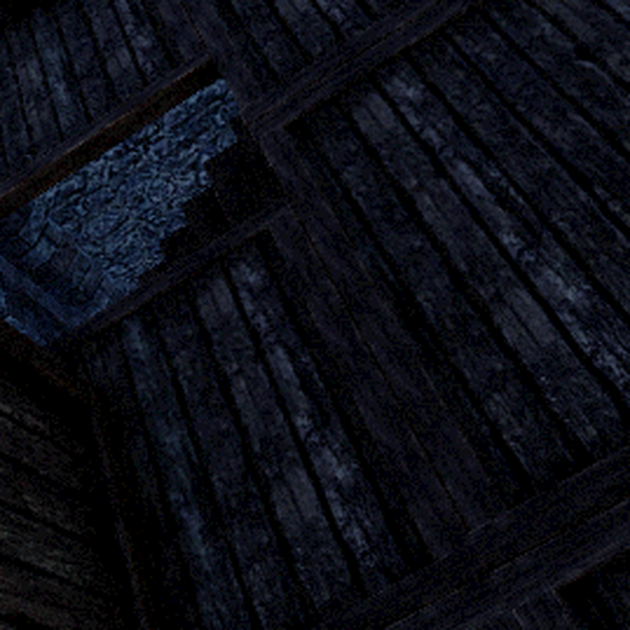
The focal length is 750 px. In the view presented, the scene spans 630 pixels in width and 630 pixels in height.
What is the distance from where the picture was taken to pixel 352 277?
3.63m

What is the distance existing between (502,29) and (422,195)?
1.13 m

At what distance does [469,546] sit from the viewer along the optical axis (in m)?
2.69

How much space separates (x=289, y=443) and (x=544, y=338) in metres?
1.18

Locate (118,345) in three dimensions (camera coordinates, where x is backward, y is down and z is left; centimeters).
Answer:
(-407, 19, 105)

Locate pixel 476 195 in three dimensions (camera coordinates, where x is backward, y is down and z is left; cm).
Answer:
(-365, -54, -77)

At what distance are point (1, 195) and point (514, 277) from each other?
11.8 feet

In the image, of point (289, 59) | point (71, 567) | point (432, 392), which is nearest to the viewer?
point (71, 567)

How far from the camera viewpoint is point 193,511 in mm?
3291

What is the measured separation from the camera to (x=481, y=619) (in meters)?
2.51

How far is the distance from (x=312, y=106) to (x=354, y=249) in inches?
44.5

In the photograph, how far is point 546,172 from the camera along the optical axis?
3561 mm

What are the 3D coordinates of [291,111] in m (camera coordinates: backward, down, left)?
(-4.50, -1.13, 0.13)

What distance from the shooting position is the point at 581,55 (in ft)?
12.7

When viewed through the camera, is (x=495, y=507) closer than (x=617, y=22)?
Yes

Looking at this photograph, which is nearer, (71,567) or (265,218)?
(71,567)

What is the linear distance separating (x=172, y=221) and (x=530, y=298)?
1511cm

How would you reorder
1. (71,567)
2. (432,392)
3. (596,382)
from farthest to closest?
(432,392), (596,382), (71,567)

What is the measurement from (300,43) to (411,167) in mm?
1432

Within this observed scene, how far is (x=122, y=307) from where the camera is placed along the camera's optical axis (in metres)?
4.16

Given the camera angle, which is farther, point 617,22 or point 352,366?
point 617,22

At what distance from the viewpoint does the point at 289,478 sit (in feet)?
10.5

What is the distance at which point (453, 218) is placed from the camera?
11.9 ft
